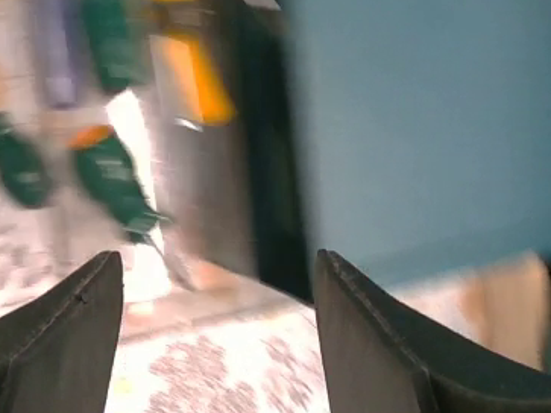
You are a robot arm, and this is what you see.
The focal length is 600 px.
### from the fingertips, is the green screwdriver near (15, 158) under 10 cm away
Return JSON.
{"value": false}

